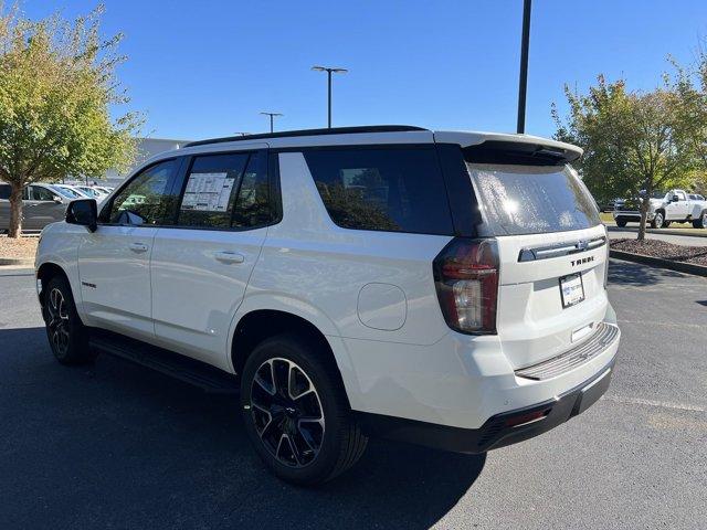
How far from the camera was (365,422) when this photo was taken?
2.75m

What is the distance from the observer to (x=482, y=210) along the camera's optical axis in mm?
2516

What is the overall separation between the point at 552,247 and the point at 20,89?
12.2 metres

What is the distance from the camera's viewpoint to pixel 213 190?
360 centimetres

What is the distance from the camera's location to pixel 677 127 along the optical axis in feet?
42.1

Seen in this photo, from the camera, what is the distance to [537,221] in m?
2.78

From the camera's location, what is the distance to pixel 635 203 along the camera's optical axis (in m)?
15.6

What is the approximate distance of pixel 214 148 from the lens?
3699mm

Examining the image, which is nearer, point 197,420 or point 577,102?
point 197,420

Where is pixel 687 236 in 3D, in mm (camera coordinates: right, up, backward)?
(11826, 997, -19906)

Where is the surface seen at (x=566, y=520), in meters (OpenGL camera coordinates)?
(1.05, -1.26, -2.78)

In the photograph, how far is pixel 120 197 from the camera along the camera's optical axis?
172 inches

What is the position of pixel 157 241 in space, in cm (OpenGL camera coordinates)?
(-132, 16, -379)

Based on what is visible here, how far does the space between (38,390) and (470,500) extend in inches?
135

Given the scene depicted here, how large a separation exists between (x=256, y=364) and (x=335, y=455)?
69 cm

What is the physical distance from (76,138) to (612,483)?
12499 millimetres

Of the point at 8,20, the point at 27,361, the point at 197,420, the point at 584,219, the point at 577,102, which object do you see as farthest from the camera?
the point at 577,102

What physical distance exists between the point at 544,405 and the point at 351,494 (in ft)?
3.77

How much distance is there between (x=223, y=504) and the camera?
9.52ft

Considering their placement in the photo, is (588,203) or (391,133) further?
(588,203)

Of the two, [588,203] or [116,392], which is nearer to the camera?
[588,203]

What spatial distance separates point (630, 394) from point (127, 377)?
4.17 m

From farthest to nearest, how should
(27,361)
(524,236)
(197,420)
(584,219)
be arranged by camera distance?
(27,361) > (197,420) > (584,219) > (524,236)
